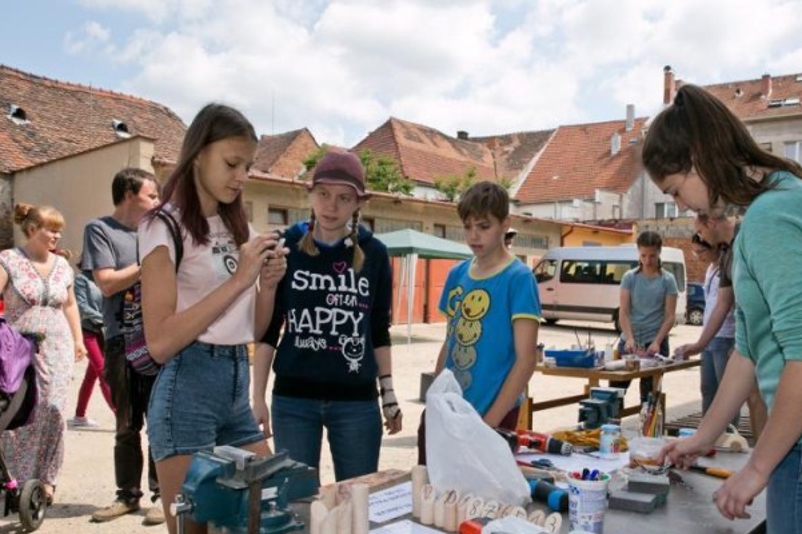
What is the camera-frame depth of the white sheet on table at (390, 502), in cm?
174.8
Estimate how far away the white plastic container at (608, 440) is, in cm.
239.8
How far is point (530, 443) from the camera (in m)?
2.395
